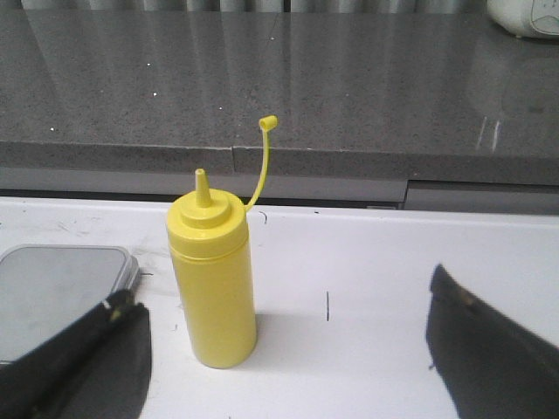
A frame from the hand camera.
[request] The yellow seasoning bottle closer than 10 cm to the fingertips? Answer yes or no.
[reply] no
